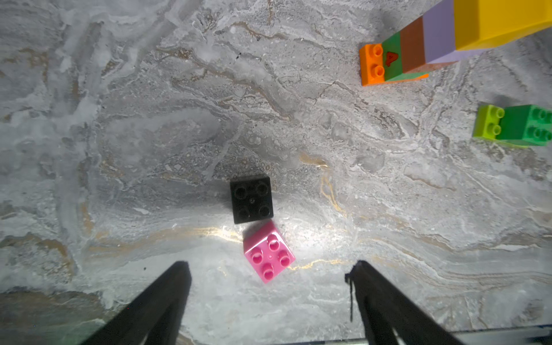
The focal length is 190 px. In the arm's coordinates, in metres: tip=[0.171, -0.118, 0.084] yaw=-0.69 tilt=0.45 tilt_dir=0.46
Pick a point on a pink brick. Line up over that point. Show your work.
Pink brick: at (269, 252)
Going straight down, the gripper lands at: (257, 225)
Offset right in the picture ≈ 0.010 m
Offset up in the picture ≈ -0.022 m
Picture right, in the arm's axes = (cos(yaw), sin(yaw)) = (cos(-0.69), sin(-0.69)) = (0.771, -0.637)
Picture up, in the arm's axes = (-sin(yaw), cos(yaw)) = (0.637, 0.771)
Move = offset right * picture right + offset up * picture up = 0.010 * (0.771, -0.637) + (-0.022) * (0.637, 0.771) = (-0.006, -0.023) m
Goal = tip + move = (0.171, -0.118) + (-0.006, -0.023) = (0.165, -0.141) m
Distance to move = sqrt((-0.006)^2 + (-0.023)^2) = 0.024 m
Lined up already (within 0.02 m)? 0.024 >= 0.02, so no
